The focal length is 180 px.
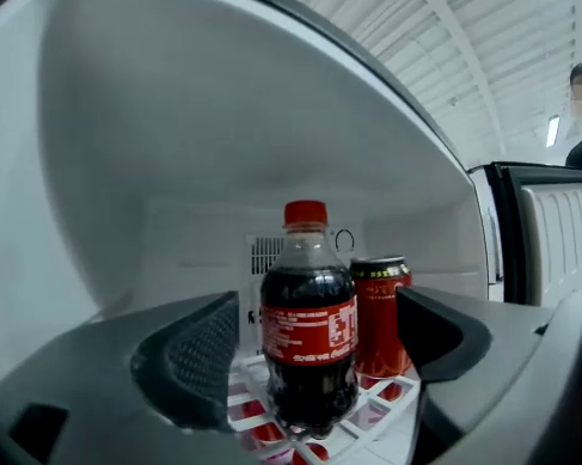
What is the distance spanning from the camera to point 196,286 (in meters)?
0.197

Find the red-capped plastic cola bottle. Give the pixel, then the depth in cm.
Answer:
(310, 259), 10.5 cm

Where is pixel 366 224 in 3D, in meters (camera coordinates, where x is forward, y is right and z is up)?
(0.314, 0.138, 0.013)

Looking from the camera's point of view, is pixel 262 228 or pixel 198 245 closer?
pixel 198 245

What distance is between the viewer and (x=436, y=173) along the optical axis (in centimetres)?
13.0

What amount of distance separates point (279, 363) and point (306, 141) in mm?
143

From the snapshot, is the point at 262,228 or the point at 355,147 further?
the point at 262,228

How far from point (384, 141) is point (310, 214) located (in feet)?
0.210

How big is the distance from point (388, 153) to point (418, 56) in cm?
213.4

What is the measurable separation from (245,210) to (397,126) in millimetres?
181

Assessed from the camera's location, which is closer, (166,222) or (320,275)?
(320,275)

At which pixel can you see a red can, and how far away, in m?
(380, 312), 0.137 m

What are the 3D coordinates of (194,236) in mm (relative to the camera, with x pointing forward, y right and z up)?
(197, -110, -6)

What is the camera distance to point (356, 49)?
4.9cm

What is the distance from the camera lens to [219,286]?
0.209m

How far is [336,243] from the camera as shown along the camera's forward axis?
0.991 ft

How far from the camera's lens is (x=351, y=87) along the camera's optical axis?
0.054 meters

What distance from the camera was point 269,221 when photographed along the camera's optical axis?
236 millimetres

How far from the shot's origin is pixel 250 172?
0.123 m
